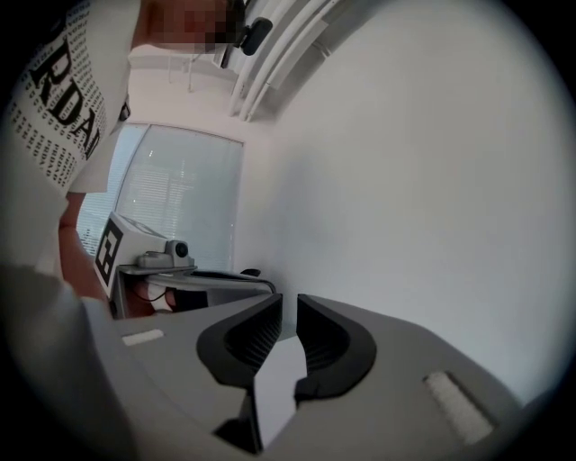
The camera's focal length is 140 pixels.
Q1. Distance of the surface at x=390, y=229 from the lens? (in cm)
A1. From the lens, the surface at x=390, y=229 is about 36.0 cm away.

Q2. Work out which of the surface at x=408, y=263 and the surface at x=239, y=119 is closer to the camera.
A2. In this photo, of the surface at x=408, y=263 and the surface at x=239, y=119, the one closer to the camera is the surface at x=408, y=263.

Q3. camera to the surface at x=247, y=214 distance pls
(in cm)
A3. From the viewpoint of this photo, the surface at x=247, y=214 is 116.9 cm away.

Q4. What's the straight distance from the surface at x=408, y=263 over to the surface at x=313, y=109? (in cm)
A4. The 3D distance between the surface at x=408, y=263 and the surface at x=313, y=109 comes to 98.8 cm.

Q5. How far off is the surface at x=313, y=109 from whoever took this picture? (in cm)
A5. The distance between the lens and the surface at x=313, y=109 is 71.6 cm.

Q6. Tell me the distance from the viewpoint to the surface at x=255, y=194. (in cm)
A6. The surface at x=255, y=194 has a depth from the camera of 123.6 cm.

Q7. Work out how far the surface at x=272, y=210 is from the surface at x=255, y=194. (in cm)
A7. The actual distance between the surface at x=272, y=210 and the surface at x=255, y=194 is close to 26.8 cm.

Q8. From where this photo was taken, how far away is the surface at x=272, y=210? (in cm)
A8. The z-distance from the camera to the surface at x=272, y=210 is 113.1 cm.

